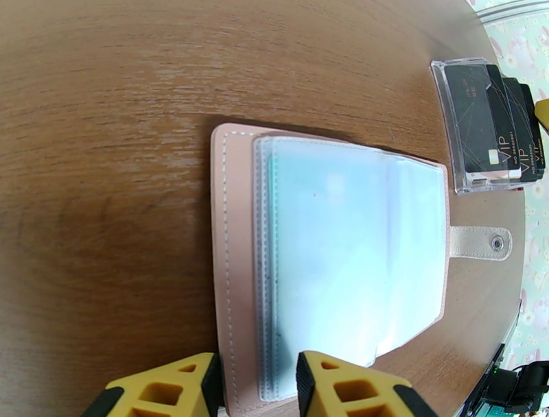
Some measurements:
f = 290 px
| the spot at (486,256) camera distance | 0.138 m |
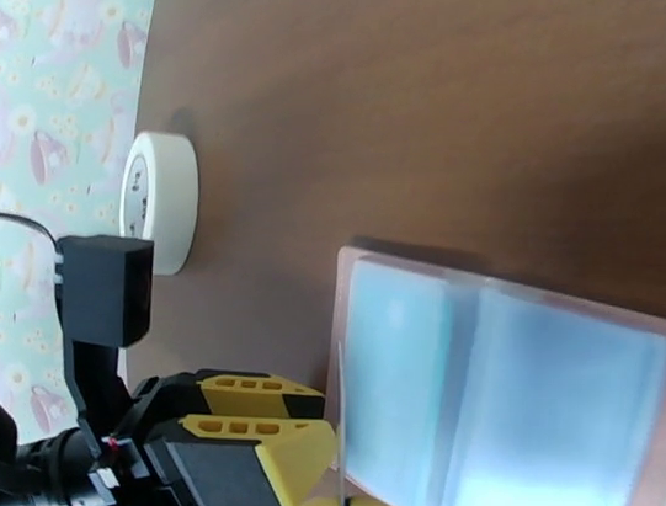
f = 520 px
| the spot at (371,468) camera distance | 0.219 m |
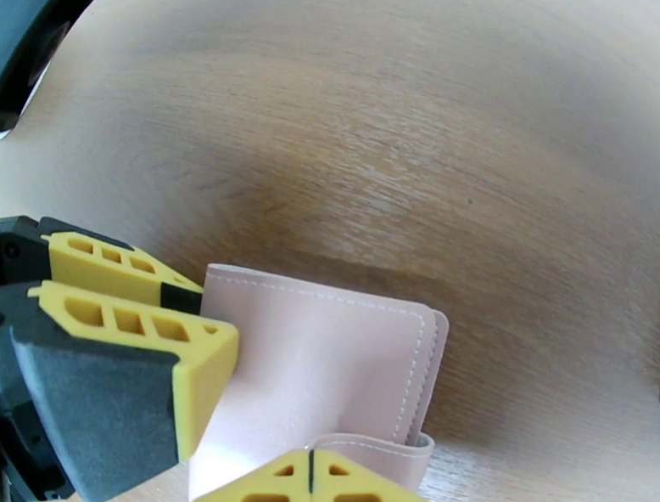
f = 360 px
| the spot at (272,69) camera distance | 0.123 m |
